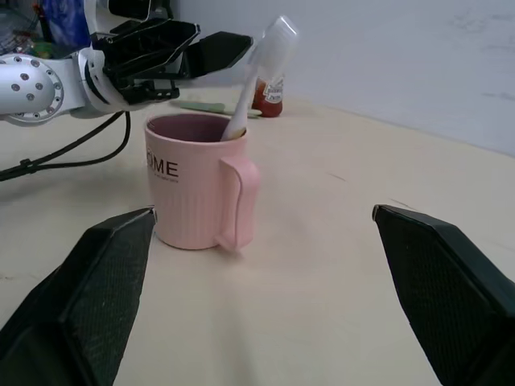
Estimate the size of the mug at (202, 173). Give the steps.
Real size ≈ 11.5 cm
Edges: (202, 114), (202, 248)
Size in the image = 248 - 114 = 134 px
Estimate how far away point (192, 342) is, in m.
0.191
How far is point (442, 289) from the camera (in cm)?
6.8
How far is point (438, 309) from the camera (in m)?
0.069
